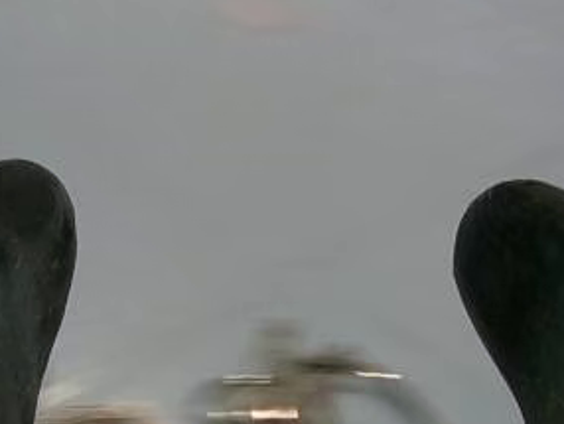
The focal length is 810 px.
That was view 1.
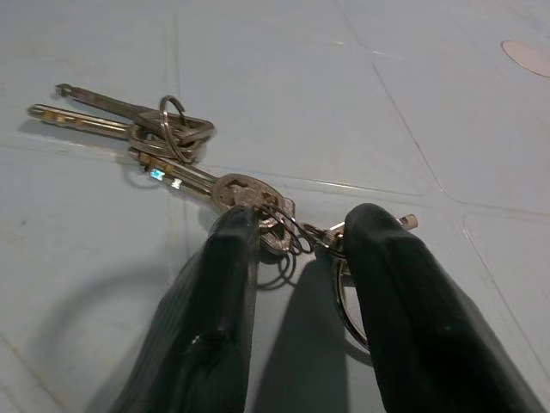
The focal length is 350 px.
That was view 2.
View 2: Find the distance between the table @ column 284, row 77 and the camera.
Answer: 6.9 in
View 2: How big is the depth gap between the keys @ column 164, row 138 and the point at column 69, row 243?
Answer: 0.9 in
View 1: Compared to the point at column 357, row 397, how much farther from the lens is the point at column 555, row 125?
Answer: 8.1 in
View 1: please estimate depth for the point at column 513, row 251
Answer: 3.6 in
